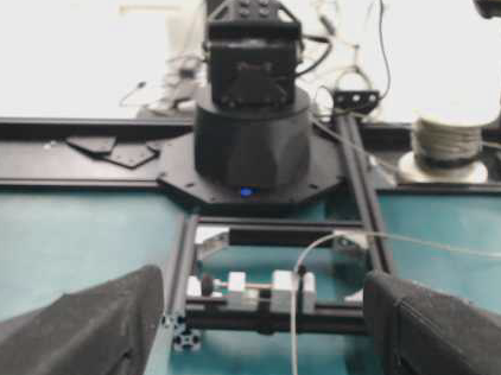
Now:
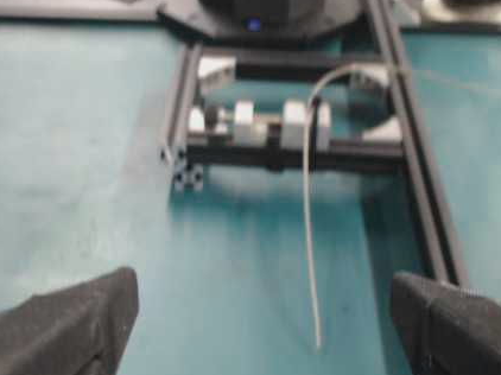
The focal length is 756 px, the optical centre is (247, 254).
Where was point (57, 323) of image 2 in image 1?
on the gripper
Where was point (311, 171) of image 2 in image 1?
[298, 333]
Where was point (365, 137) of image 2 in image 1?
[346, 299]
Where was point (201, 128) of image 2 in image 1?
[198, 294]
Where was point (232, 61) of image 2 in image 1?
[226, 227]
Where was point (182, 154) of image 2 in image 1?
[180, 320]
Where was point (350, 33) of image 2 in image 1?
[332, 198]
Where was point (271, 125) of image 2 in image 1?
[261, 291]
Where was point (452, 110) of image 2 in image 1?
[428, 269]
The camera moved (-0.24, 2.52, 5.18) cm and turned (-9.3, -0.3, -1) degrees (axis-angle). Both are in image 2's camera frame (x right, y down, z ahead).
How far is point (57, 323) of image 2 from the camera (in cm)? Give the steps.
Same point in image 1: it moves with the camera, so can't triangulate
Estimated depth ≈ 12.6 cm
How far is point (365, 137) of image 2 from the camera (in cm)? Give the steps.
Same point in image 1: (346, 299)
Lens distortion: small
Without the rotation = (346, 299) rotated by (9.3, 0.3, 1) degrees = (351, 178)
Parallax in y = 178 − 137 = 41 px
Pixels from centre = 178 − 254 = -76 px
Depth = (focal length × move down − pixels from centre × move ahead) / parallax = (756 × 2.52 − (-76) × 5.18) / 41 = (1905.12 − (-393.68)) / 41 = 2298.8 / 41 = 56.1 cm
